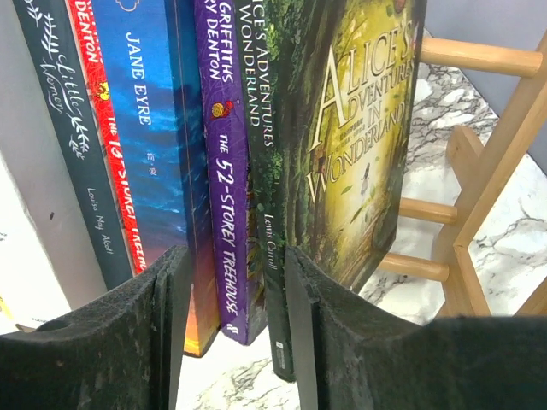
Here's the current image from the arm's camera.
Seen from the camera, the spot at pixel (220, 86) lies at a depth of 12.1 centimeters.
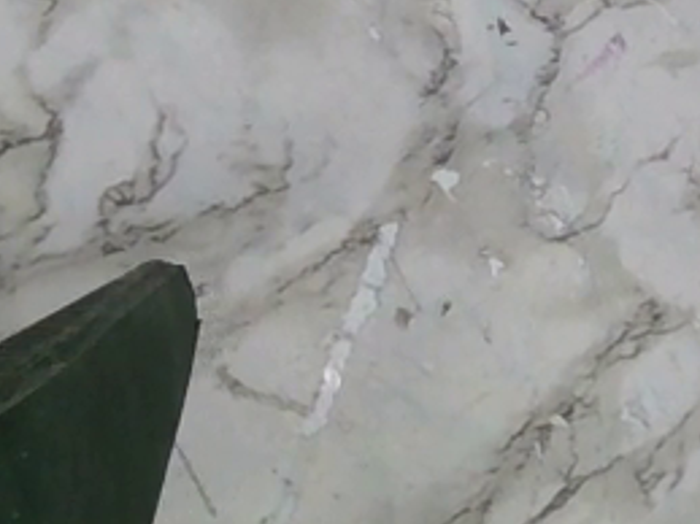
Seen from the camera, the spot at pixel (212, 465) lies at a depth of 29.8 centimeters.
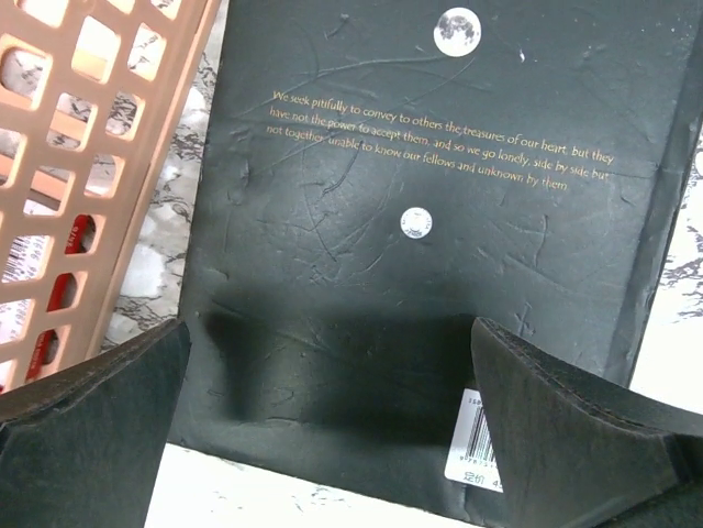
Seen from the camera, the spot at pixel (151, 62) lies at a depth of 17.2 centimeters.
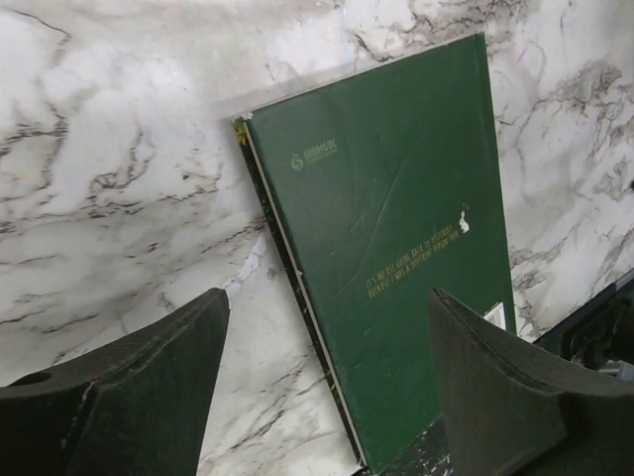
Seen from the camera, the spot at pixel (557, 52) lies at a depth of 29.1 centimeters.
